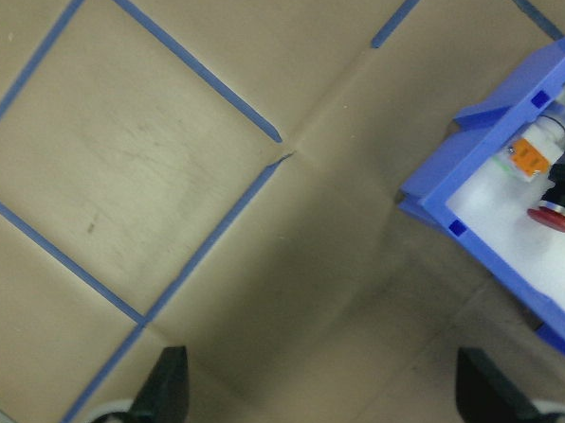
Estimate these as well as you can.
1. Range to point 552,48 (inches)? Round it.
15
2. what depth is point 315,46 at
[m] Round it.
0.42
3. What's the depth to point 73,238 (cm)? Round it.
45
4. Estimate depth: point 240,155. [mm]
432
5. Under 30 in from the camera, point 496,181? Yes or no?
yes
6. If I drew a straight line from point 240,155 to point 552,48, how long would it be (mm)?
296
